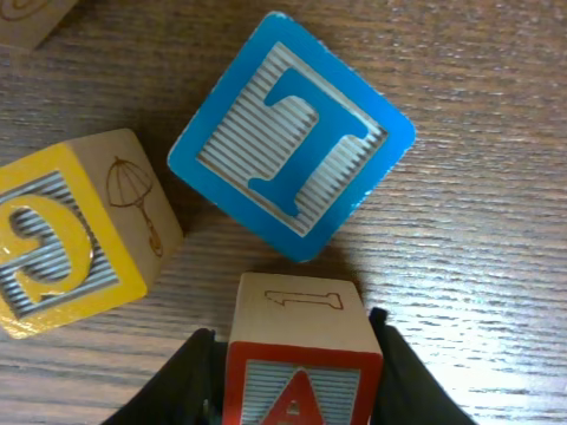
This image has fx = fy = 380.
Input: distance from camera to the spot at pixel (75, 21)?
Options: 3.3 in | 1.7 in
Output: 3.3 in
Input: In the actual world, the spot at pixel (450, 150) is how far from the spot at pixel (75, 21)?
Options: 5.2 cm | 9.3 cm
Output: 9.3 cm
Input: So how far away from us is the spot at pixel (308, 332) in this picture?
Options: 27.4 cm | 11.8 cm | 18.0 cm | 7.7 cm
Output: 7.7 cm
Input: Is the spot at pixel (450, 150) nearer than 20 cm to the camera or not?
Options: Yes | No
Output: Yes
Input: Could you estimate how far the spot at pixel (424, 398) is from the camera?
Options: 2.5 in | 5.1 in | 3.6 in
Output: 2.5 in
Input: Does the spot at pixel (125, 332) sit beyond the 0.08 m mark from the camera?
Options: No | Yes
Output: Yes
